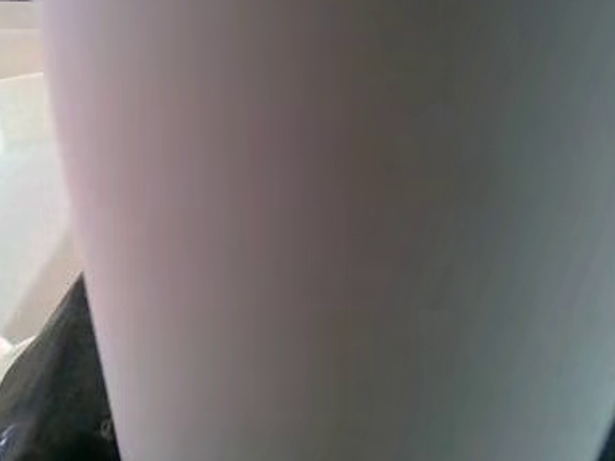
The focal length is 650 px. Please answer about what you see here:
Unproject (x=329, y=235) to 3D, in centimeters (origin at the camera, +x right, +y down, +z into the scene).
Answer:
(0.2, 0.0, 4.9)

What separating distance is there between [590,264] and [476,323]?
1.0 cm

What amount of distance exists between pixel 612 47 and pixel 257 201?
0.086ft

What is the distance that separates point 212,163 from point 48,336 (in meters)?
0.031

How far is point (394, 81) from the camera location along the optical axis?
0.141 feet

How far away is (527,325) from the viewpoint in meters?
0.054

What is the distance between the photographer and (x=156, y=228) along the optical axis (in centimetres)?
5.2

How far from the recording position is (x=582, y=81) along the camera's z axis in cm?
4.4

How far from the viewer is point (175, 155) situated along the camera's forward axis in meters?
0.048

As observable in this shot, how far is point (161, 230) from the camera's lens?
5.2 cm

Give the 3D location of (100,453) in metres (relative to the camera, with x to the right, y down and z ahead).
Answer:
(-0.019, 0.020, 0.060)

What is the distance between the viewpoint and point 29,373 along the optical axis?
61mm

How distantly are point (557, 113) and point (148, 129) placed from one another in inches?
1.15

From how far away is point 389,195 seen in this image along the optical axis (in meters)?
0.047

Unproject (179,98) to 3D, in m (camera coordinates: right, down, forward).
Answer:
(-0.009, -0.010, 0.046)

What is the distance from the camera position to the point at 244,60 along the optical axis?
0.143 feet

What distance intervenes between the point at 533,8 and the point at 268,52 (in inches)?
0.67
